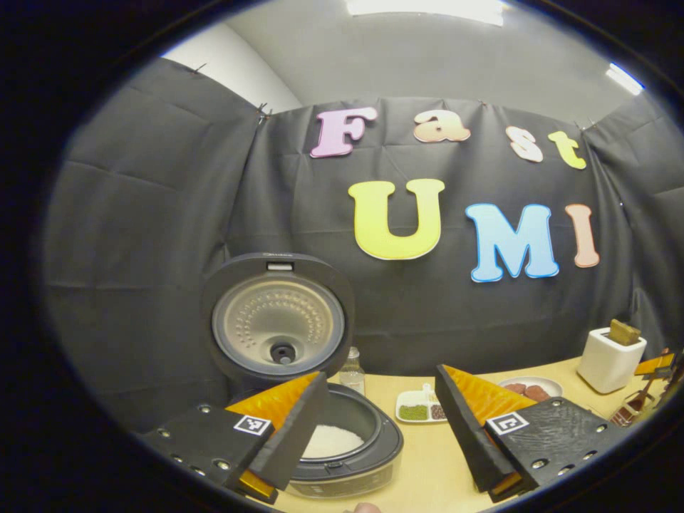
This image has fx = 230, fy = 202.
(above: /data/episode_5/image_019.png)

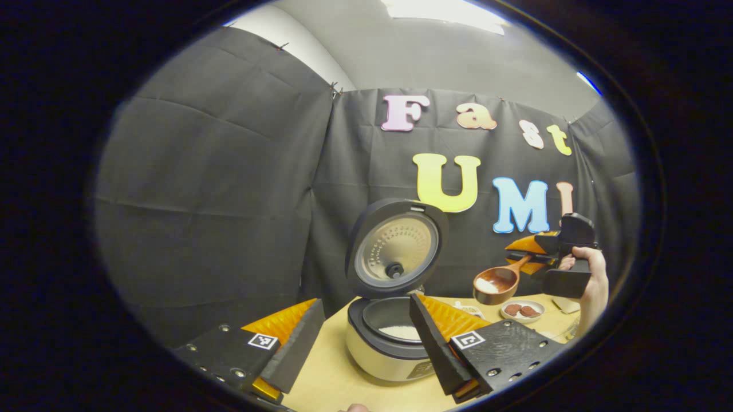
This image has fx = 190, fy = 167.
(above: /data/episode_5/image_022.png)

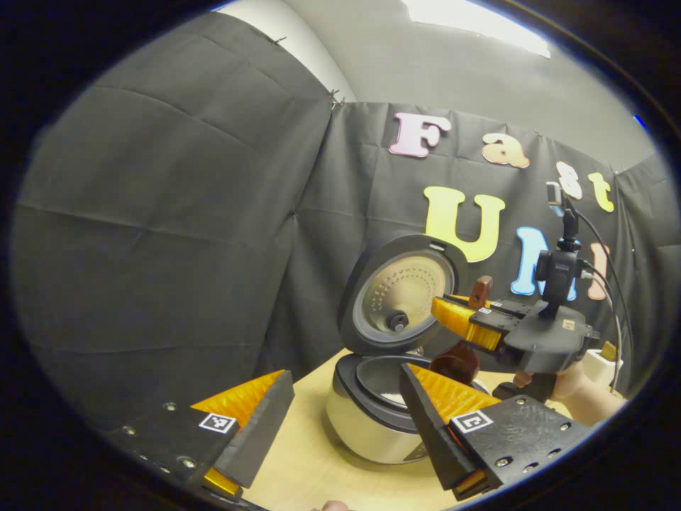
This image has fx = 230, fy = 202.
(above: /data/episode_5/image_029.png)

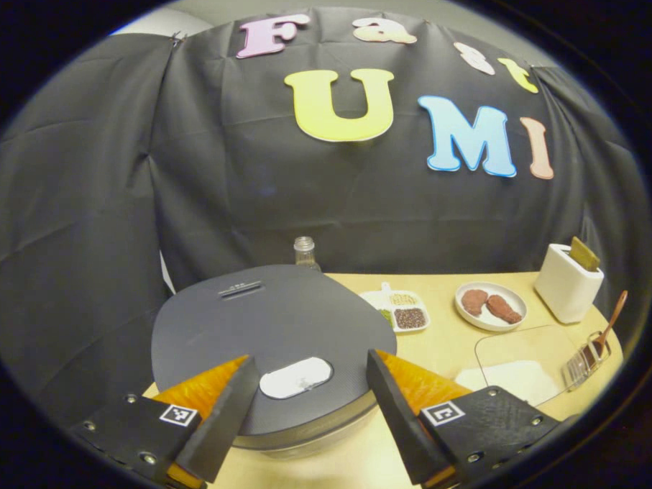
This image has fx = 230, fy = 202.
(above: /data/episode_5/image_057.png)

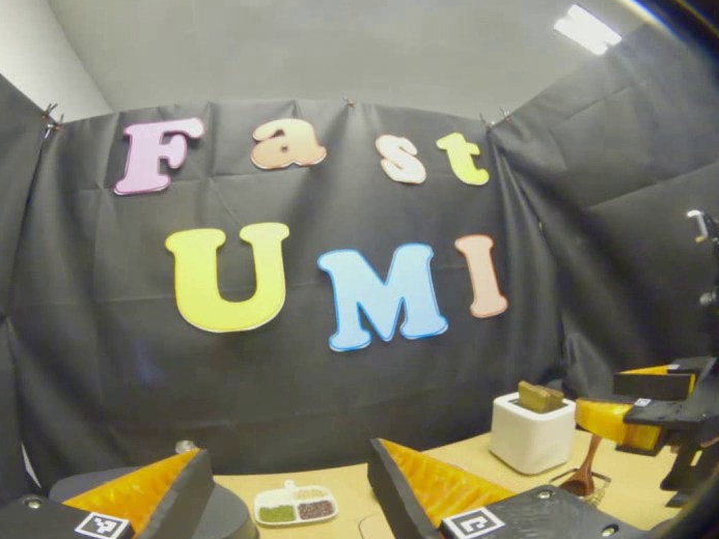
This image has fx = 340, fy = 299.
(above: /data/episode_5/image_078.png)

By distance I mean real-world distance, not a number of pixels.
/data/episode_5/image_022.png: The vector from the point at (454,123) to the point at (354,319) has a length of 45.2 inches.
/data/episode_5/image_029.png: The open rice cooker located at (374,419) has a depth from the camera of 7.8 inches.
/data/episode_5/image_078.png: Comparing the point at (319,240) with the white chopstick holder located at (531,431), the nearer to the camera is the white chopstick holder located at (531,431).
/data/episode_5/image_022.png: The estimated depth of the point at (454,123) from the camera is 34.9 inches.
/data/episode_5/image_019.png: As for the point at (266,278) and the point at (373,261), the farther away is the point at (373,261).
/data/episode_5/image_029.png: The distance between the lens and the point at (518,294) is 27.4 inches.
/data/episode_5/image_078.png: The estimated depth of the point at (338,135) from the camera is 44.4 inches.
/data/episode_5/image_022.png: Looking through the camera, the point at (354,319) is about 11.3 inches away.
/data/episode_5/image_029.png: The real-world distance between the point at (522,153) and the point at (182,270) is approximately 59.5 inches.
